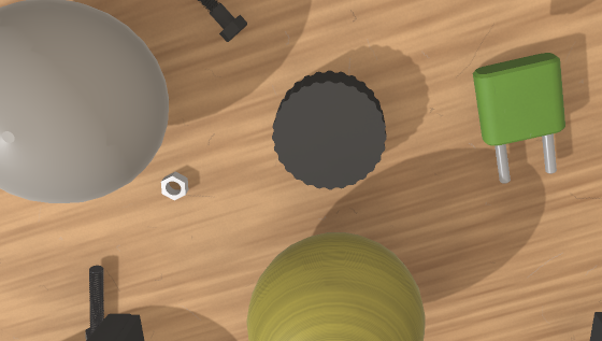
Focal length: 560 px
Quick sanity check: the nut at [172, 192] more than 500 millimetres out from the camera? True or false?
False
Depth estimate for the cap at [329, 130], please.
The camera depth at the cap at [329, 130] is 211 millimetres.
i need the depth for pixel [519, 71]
The camera sees pixel [519, 71] at a depth of 199 millimetres.
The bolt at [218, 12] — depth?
The z-distance from the camera to the bolt at [218, 12] is 207 millimetres.
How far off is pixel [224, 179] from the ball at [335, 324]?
Straight-line distance, the ball at [335, 324] to pixel [224, 179]: 83 millimetres.
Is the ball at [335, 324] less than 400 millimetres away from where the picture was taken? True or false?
True
